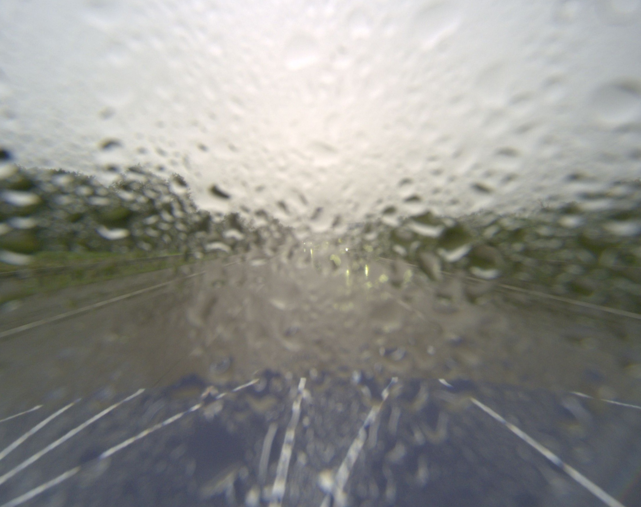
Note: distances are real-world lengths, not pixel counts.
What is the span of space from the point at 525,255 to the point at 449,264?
3149 mm

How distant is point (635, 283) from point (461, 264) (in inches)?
253

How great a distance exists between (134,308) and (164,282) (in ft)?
16.3

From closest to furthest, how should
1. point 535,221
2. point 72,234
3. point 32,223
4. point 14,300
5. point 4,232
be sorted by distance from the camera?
point 14,300
point 535,221
point 4,232
point 32,223
point 72,234

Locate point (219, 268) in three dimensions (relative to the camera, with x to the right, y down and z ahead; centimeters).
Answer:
(-642, 92, 1667)

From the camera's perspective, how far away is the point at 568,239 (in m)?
10.6

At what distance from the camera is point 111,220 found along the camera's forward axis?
5410cm

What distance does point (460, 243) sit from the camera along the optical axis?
15049 millimetres

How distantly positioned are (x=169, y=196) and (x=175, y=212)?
6.32m

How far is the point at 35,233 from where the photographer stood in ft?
169

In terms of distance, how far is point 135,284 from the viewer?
1103 cm

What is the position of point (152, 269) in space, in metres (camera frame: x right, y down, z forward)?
(-10.54, 1.00, 16.22)

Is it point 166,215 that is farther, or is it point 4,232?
point 4,232

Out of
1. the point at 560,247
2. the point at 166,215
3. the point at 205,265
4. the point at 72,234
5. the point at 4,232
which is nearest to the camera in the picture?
the point at 560,247

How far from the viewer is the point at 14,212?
52.6m

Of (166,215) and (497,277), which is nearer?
(497,277)

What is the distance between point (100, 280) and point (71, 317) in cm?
672

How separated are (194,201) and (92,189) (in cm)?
2799

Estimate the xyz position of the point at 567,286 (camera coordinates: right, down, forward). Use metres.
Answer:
(6.57, 0.87, 7.73)

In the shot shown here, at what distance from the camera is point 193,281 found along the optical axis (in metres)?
11.3

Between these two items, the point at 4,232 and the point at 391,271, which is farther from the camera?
the point at 4,232

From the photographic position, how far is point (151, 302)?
766 cm

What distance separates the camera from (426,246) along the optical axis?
54.7ft
